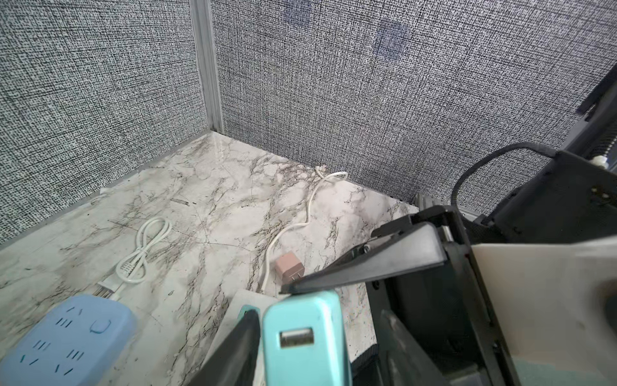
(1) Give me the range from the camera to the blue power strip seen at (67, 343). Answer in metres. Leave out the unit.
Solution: 0.255
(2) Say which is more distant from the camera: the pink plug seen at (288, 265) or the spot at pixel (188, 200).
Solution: spot at pixel (188, 200)
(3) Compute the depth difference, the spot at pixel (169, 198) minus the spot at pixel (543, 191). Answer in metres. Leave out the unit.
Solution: 0.338
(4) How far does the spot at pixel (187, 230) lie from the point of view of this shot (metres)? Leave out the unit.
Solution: 0.425
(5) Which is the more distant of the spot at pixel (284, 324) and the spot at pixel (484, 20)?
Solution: spot at pixel (484, 20)
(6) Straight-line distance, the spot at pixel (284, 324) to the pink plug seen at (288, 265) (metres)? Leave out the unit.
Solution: 0.317
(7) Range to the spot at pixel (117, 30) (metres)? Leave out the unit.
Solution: 0.432
